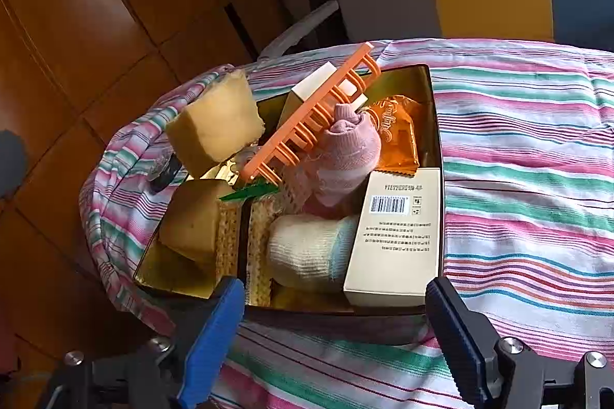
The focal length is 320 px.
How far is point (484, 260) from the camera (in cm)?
20.8
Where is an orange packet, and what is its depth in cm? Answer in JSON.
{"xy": [396, 116], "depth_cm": 25.1}
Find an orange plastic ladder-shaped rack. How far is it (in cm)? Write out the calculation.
Position in the image: (316, 113)
Edges: (300, 106), (325, 129)
Apparent size = √((325 - 300)² + (129 - 106)²) = 34 px
Actual size ≈ 2.3 cm
Distance from the camera = focal length × actual size / apparent size = 320 × 2.3 / 34 = 21.6 cm
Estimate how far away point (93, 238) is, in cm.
49.9
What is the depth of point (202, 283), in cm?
28.2
